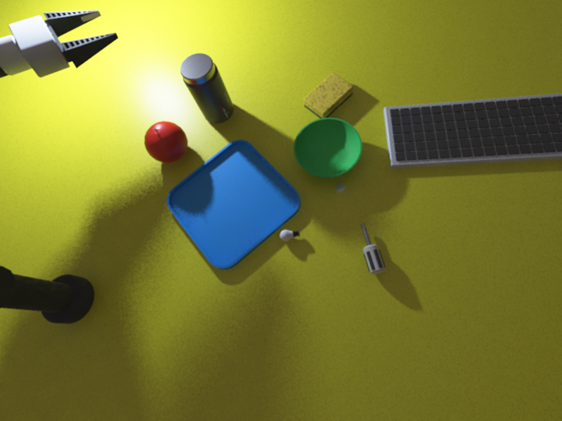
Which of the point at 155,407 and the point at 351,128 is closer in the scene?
the point at 155,407

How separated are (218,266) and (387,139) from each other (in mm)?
393

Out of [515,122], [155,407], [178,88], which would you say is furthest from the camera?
[178,88]

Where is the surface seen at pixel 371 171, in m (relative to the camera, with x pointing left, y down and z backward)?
(-0.170, -0.073, -0.628)

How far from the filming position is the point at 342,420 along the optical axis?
0.50 metres

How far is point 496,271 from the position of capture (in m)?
0.54

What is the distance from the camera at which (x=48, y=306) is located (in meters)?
0.55

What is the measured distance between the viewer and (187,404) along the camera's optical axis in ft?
1.76

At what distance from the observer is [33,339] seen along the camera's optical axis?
1.996 feet

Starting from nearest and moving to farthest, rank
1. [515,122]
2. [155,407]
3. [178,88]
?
[155,407] < [515,122] < [178,88]

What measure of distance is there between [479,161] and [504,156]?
0.134 feet

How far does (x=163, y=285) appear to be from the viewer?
0.61 metres

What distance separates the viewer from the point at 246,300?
0.58 m

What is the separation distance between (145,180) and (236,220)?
0.720 ft

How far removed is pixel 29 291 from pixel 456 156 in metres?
0.73

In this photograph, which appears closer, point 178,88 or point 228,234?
point 228,234

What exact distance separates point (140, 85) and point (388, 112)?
560 millimetres

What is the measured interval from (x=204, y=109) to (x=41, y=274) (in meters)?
0.45

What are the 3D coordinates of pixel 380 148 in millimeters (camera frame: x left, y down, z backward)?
(-189, -118, -642)

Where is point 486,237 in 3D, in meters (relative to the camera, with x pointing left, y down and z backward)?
(-0.341, 0.045, -0.559)

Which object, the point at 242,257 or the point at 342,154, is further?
the point at 342,154

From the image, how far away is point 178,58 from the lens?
2.617 feet

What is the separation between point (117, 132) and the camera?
2.449ft
